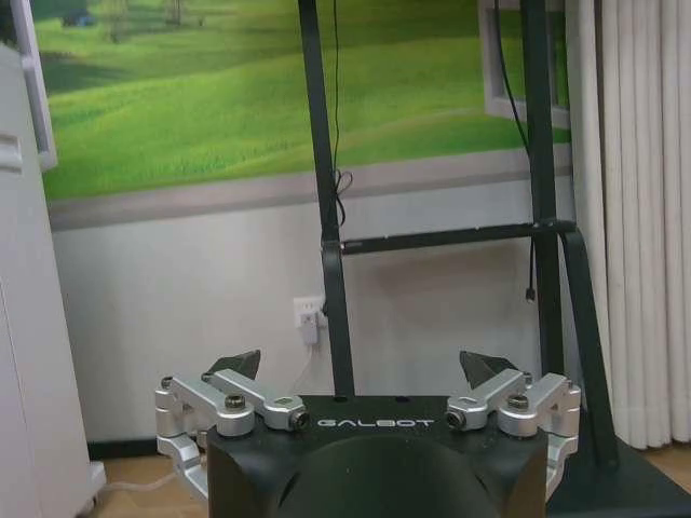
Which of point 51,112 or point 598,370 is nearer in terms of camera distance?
point 598,370

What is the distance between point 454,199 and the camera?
1118 millimetres

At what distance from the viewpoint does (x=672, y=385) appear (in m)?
0.998

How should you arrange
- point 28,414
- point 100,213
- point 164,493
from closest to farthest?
point 28,414 < point 164,493 < point 100,213

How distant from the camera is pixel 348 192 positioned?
1.128m

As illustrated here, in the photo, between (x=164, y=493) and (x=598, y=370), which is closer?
(x=598, y=370)

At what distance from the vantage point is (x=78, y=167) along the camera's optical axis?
114.6cm

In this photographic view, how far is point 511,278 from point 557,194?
250mm

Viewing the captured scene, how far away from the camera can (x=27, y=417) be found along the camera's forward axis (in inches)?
31.81

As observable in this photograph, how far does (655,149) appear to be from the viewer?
0.944 m

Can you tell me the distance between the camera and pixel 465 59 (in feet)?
3.527

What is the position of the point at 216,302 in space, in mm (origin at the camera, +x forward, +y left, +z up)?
(1179, 346, -112)

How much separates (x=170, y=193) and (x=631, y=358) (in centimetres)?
123.1

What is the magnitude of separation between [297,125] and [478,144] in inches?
18.77

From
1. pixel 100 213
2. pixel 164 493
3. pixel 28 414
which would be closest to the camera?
pixel 28 414

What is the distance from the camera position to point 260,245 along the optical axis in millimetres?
1154

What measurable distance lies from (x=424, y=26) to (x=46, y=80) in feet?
3.304

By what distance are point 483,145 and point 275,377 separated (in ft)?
2.774

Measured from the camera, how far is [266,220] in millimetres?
1146

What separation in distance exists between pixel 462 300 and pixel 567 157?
0.460m

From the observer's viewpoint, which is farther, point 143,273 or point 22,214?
point 143,273

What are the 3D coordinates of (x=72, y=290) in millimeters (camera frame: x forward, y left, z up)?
(1189, 757, -80)

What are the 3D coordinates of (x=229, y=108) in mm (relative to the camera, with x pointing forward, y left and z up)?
(1114, 293, 408)
